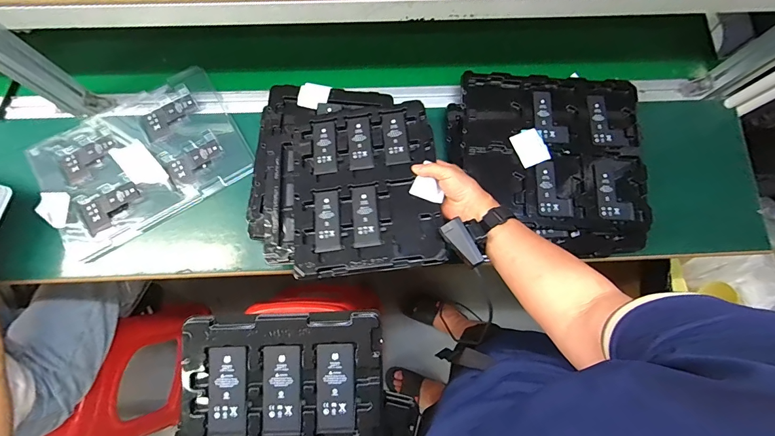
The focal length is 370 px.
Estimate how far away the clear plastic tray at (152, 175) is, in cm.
64.8
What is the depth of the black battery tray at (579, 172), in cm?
65.4
